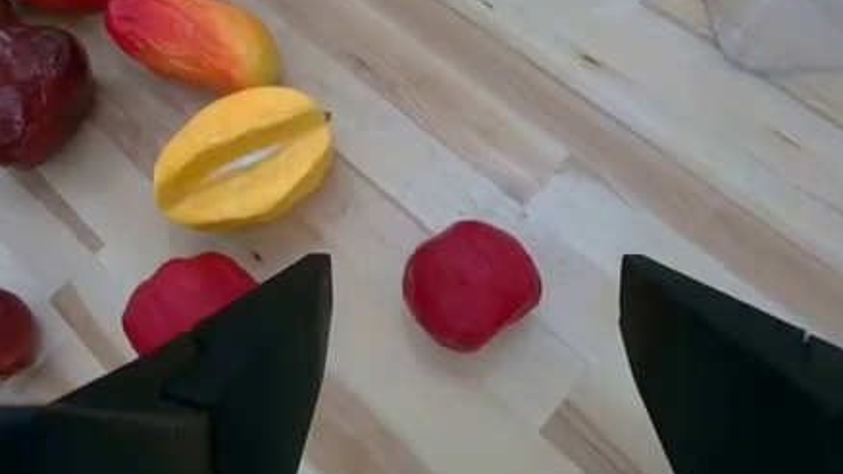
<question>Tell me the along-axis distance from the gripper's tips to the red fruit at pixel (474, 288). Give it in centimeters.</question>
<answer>15.2 cm</answer>
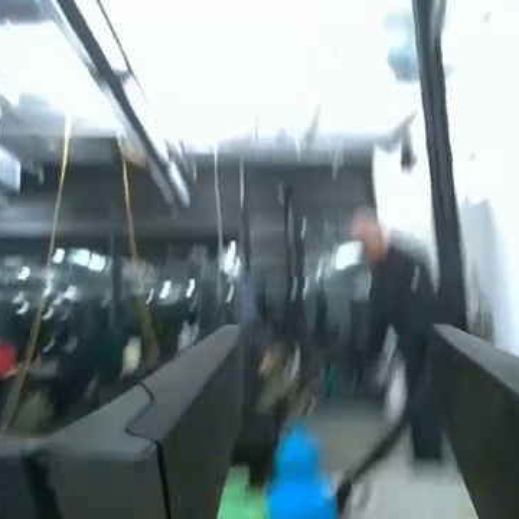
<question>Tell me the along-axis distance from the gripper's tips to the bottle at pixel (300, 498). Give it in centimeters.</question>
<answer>27.4 cm</answer>
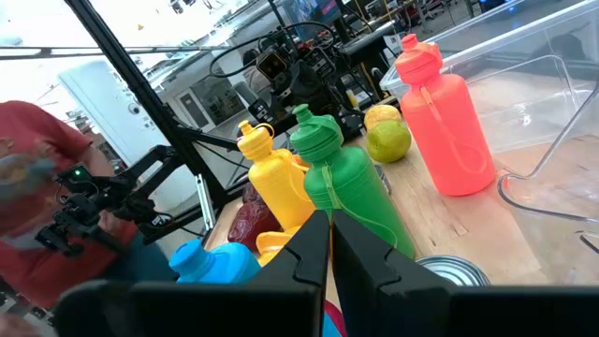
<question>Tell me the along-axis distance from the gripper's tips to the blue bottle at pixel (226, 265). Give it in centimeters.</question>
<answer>1.8 cm</answer>
